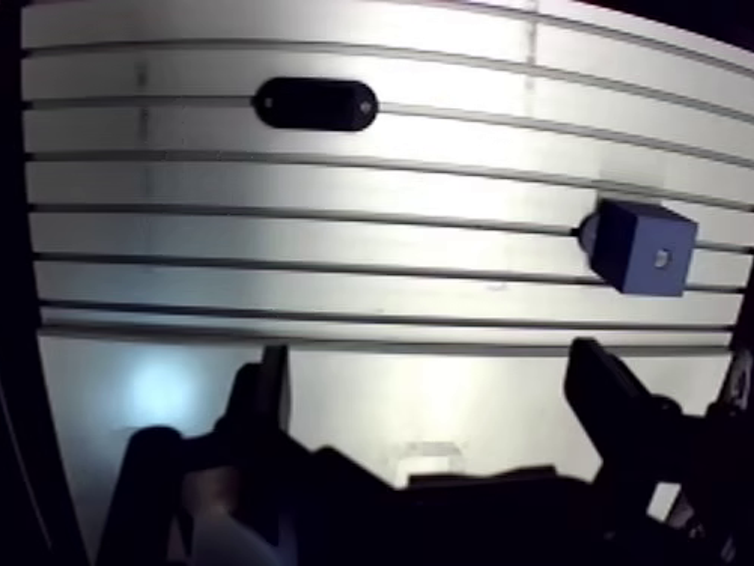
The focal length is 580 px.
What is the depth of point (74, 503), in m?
0.614
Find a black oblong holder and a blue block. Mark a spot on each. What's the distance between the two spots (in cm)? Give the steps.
Black oblong holder: at (316, 104), depth ≈ 46.7 cm
Blue block: at (643, 249), depth ≈ 46.5 cm
Gap across the image ≈ 31.7 cm
Depth gap = 46.7 - 46.5 = 0.2 cm
Total distance = √(gap across the image² + depth gap²) = √(31.7² + 0.2²) = 31.7 cm
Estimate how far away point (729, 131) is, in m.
0.494
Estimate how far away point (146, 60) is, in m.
0.462
